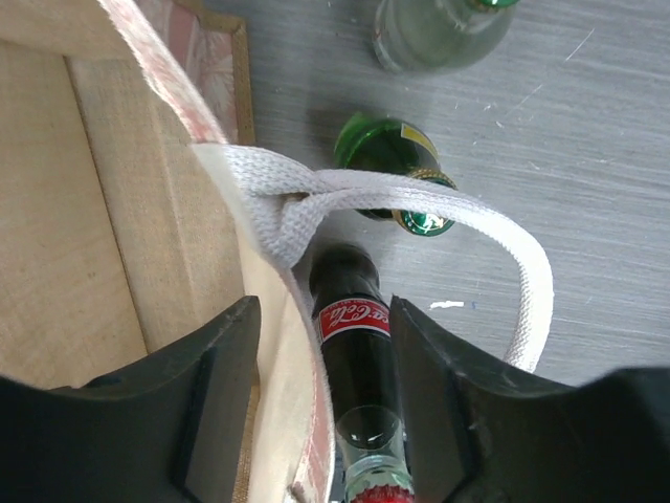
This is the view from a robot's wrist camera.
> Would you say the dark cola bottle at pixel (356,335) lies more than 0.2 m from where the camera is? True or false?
True
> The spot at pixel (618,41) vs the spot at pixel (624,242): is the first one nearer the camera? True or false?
True
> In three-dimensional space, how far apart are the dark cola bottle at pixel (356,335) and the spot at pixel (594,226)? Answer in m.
0.272
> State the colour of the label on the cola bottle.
The label on the cola bottle is red with white lettering.
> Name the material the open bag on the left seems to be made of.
Paper or thin cardboard
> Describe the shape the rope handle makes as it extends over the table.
A curved arch
